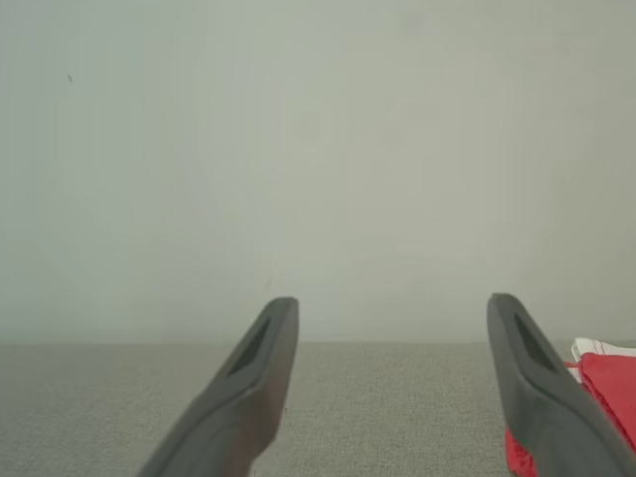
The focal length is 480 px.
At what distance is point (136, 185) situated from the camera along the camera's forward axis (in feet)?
2.042

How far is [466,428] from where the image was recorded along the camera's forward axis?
31.2cm

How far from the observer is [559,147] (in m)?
0.505

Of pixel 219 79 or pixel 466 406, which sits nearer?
pixel 466 406

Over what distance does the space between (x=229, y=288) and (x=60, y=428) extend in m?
0.285

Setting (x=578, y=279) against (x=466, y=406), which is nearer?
(x=466, y=406)

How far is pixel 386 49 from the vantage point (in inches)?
20.62

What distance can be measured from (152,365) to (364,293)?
254 mm

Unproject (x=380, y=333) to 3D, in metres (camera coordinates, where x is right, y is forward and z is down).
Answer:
(0.079, 0.604, 0.122)

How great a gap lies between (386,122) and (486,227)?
165 mm

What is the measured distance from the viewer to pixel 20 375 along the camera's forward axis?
18.00 inches

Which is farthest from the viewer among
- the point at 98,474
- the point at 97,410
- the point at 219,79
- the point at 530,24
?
the point at 219,79

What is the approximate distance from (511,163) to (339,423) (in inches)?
13.86

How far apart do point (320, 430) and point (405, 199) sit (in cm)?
30.9

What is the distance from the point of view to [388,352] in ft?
1.417

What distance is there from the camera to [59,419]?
14.87 inches

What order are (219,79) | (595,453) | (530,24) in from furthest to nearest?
(219,79), (530,24), (595,453)

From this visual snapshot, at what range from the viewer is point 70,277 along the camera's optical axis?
0.674 meters

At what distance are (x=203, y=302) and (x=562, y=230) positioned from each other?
18.07 inches

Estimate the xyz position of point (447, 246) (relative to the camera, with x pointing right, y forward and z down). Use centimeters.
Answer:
(15.4, 55.8, 0.9)

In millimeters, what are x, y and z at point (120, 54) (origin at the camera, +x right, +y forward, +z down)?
(-209, 587, -196)

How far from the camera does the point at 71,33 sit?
59.3cm

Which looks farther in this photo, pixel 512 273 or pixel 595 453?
pixel 512 273
